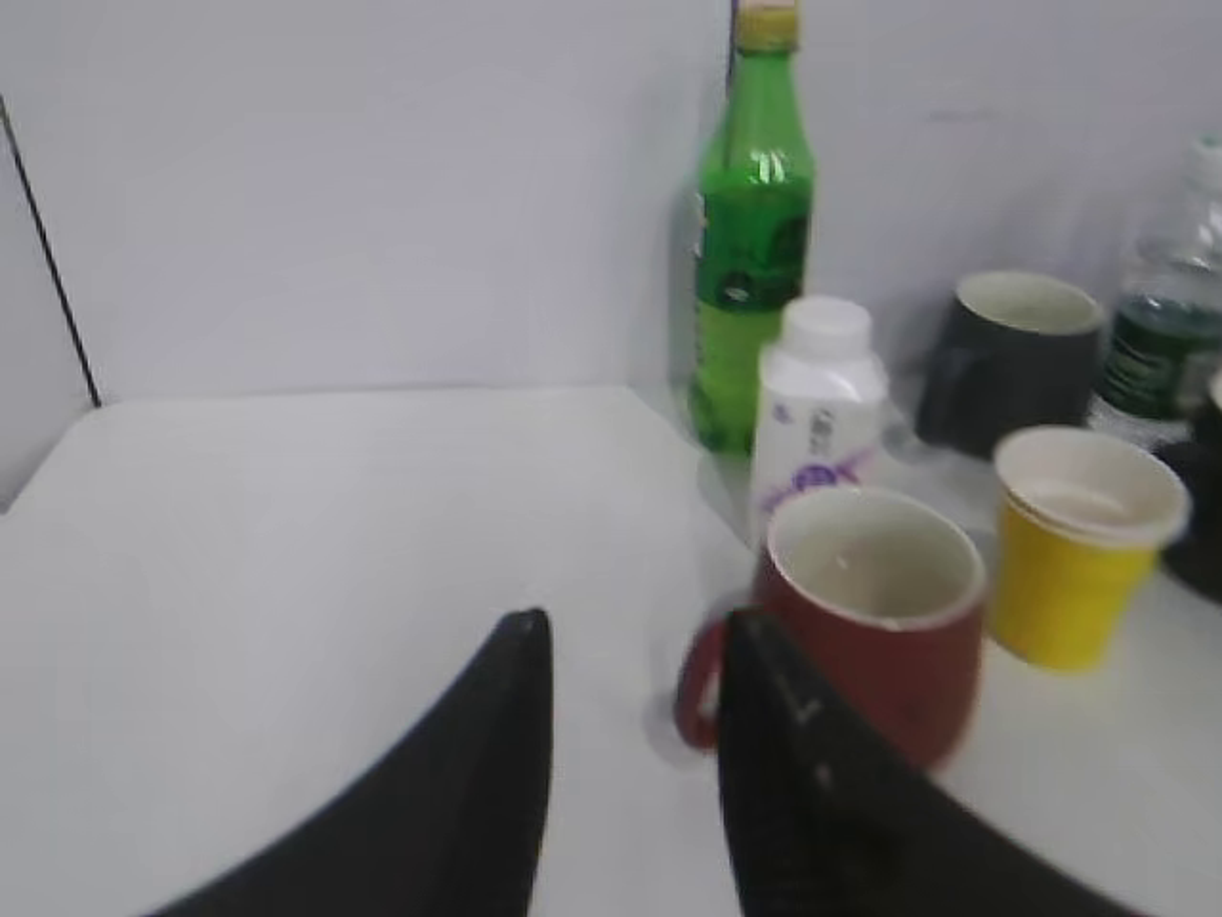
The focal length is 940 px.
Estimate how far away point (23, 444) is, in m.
0.575
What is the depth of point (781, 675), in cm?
9.7
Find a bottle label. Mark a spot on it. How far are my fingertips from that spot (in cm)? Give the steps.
Where the fingertips would meet: at (628, 675), depth ~ 12.0 cm
Bottle label: at (1156, 371), depth ~ 50.8 cm
Forward = object depth - fingertip depth = 50.8 - 12.0 = 38.8 cm
Right of the fingertips ~ 29.0 cm
Down from the fingertips ~ -6.2 cm
Total distance = sqrt(forward**2 + right**2 + down**2) = sqrt(38.8**2 + 29.0**2 + (-6.2)**2) = 48.8 cm
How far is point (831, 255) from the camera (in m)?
0.605
